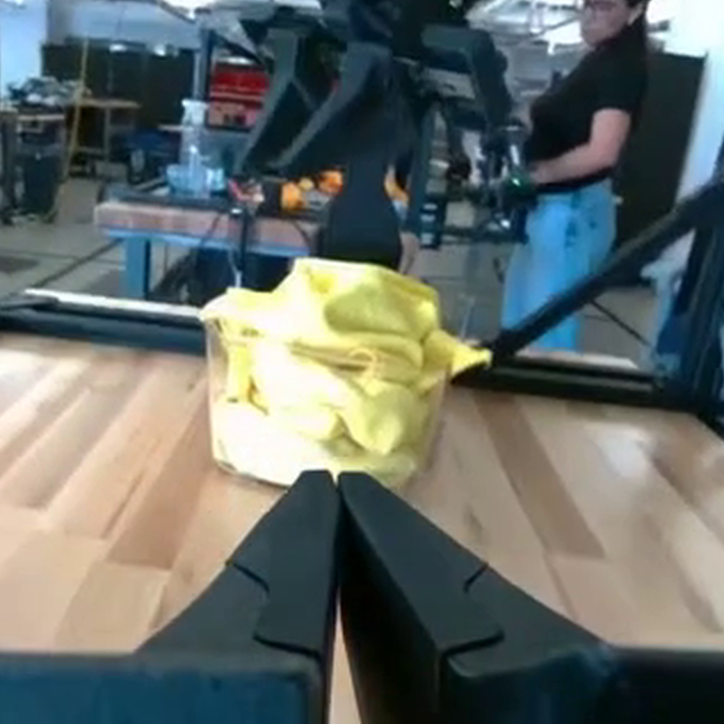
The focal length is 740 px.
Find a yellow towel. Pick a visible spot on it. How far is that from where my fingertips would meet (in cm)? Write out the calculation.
Where the fingertips would meet: at (343, 511), depth ≈ 11.0 cm
Yellow towel: at (343, 355), depth ≈ 48.3 cm
Forward = object depth − fingertip depth = 48.3 − 11.0 = 37.3 cm
Right of the fingertips ≈ 3.5 cm
Down from the fingertips ≈ -3.6 cm
Total distance = √(forward² + right² + down²) = √(37.3² + 3.5² + (-3.6)²) = 37.6 cm
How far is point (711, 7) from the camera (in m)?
3.102
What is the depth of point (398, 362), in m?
0.496
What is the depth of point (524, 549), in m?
0.470
